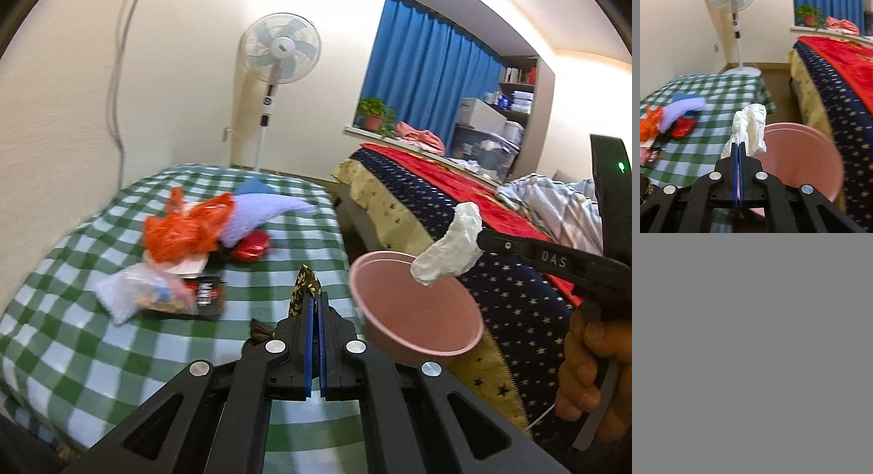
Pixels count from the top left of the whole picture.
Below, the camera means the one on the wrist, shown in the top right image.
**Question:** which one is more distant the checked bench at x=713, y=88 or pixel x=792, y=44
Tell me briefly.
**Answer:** Pixel x=792, y=44, it's more distant.

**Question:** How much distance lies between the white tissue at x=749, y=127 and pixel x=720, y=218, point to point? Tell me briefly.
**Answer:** Estimated: 21.1 cm.

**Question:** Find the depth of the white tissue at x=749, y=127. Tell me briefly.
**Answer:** Roughly 13.9 cm from the viewpoint.

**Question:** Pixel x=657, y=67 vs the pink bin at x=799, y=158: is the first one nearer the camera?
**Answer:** No.

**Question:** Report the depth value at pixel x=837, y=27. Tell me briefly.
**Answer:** Approximately 127.1 cm.

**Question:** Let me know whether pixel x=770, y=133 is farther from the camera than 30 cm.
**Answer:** Yes.

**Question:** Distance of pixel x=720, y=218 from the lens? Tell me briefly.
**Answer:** 22.3 cm from the camera.

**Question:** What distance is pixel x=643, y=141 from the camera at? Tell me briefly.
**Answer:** About 29.4 cm.

